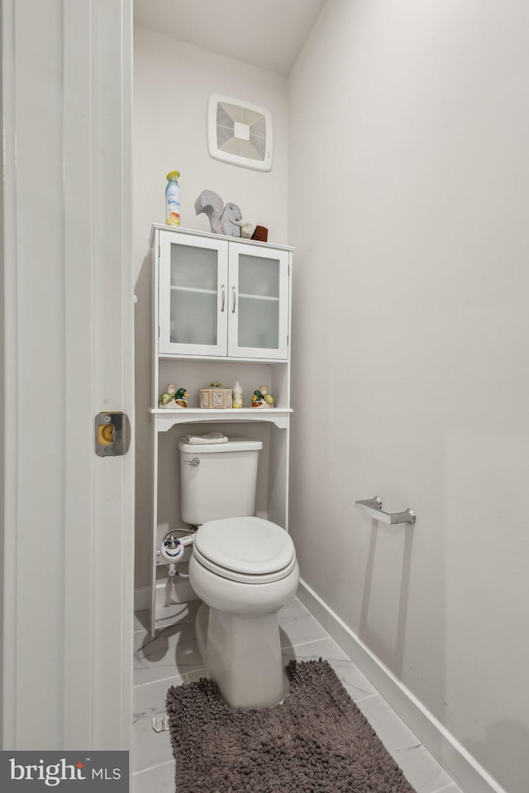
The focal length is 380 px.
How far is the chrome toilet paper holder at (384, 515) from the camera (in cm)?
112.9
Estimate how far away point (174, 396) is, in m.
1.634
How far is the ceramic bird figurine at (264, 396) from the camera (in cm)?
179.3
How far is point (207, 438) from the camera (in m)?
1.639
